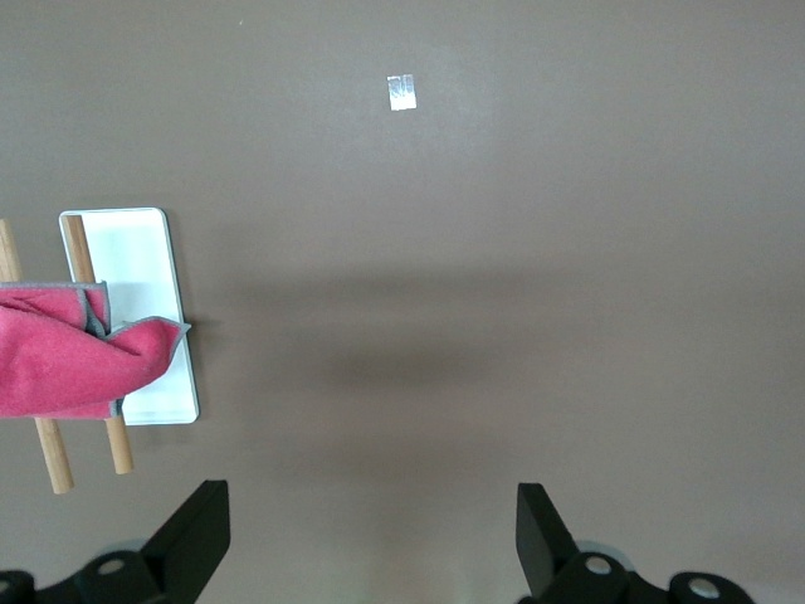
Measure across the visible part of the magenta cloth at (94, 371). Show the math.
Real size ≈ 11.6 cm
Opposite edges: (94, 285), (94, 418)
Apparent size = 418 − 285 = 133 px
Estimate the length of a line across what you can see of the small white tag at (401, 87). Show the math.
Real size ≈ 3.0 cm
Opposite edges: (400, 76), (404, 108)
Apparent size = √((404 − 400)² + (108 − 76)²) = 32 px
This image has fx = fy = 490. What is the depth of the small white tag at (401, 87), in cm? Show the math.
Depth = focal length × real size ÷ apparent size = 490 × 3.0 ÷ 32 = 45.9 cm
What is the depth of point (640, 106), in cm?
47.5
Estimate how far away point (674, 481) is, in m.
0.58
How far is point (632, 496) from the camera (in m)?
0.59
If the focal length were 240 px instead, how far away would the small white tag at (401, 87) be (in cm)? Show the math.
Depth = focal length × real size ÷ apparent size = 240 × 3.0 ÷ 32 = 22.5 cm
